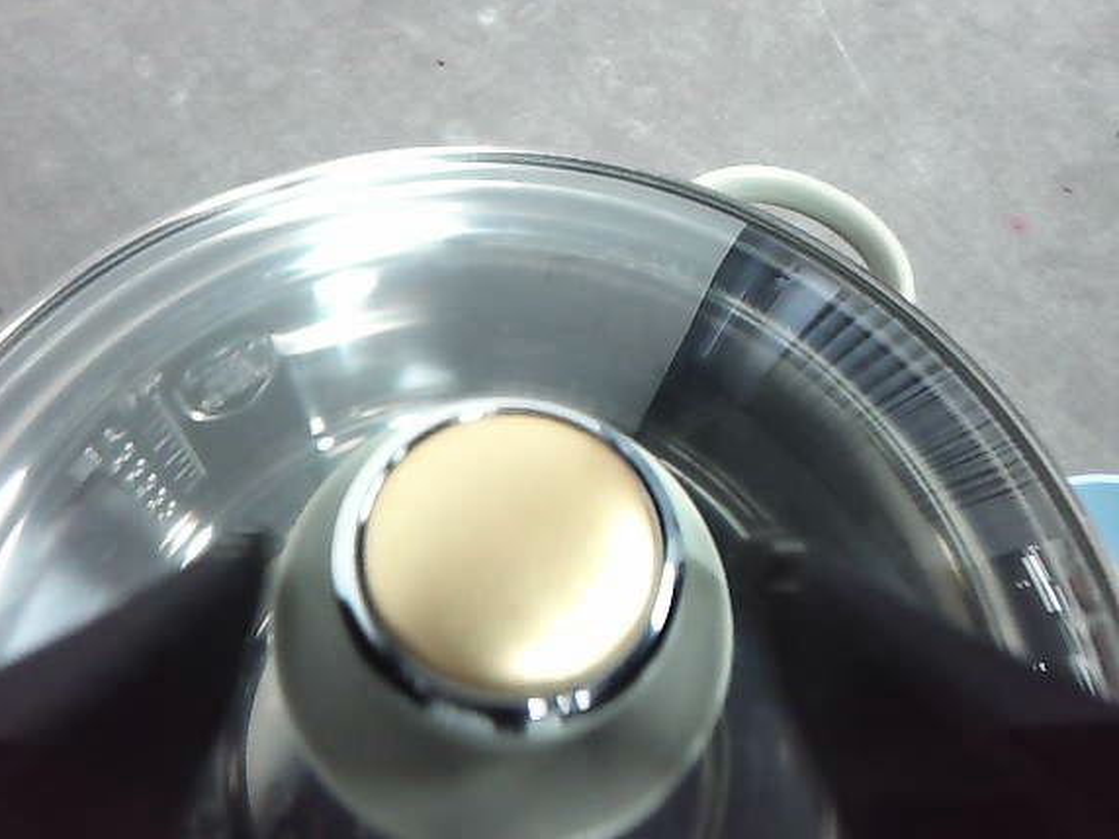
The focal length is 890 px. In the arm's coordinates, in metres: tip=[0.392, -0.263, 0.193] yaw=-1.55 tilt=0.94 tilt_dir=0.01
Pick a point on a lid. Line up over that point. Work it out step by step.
Lid: pixel (169, 407)
Where the gripper would land: (507, 550)
Offset right in the image ~ -0.078 m
Offset up in the image ~ 0.056 m
Image right, in the arm's axes = (cos(yaw), sin(yaw)) = (cos(-1.55), sin(-1.55)) = (0.021, -1.000)
Image up, in the arm's axes = (-sin(yaw), cos(yaw)) = (1.000, 0.021)
Move = offset right * image right + offset up * image up = -0.078 * (0.021, -1.000) + 0.056 * (1.000, 0.021) = (0.054, 0.079) m
Goal = tip + move = (0.392, -0.263) + (0.054, 0.079) = (0.446, -0.184) m
Distance to move = sqrt(0.054**2 + 0.079**2) = 0.096 m
Lined up already (within 0.02 m)? 0.096 >= 0.02, so no
